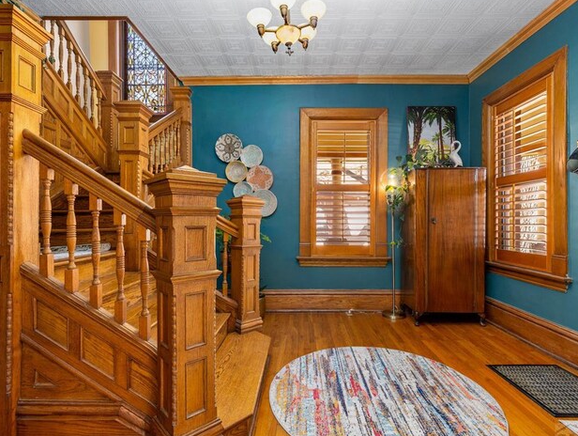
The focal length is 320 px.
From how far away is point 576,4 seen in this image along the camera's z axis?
2592 millimetres

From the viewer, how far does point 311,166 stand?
14.0ft

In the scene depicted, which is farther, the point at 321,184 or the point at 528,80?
the point at 321,184

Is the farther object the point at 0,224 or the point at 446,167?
the point at 446,167

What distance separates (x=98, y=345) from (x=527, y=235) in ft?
11.9

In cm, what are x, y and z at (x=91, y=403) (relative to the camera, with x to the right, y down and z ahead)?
(-100, 94, 163)

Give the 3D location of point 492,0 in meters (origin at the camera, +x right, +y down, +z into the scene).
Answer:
(1.72, -1.83, 2.72)

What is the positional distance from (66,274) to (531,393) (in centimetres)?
293

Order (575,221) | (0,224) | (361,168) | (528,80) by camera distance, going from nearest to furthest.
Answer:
1. (0,224)
2. (575,221)
3. (528,80)
4. (361,168)

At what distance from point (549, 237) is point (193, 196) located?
120 inches

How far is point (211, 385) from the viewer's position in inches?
61.5

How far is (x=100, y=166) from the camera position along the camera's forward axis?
386 centimetres

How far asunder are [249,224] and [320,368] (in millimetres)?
1423

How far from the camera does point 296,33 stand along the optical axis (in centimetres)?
238

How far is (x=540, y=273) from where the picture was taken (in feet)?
9.42

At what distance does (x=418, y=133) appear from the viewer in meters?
4.15

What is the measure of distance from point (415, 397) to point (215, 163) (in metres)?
3.45

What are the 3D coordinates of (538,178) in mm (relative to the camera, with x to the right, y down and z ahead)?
(2305, -368, 2959)

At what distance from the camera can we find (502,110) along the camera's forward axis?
350 centimetres

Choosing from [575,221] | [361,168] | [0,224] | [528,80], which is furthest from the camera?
[361,168]

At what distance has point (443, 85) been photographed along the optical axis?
4.20 metres

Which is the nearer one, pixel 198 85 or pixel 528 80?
pixel 528 80

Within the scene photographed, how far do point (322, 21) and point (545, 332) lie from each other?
3.50 meters
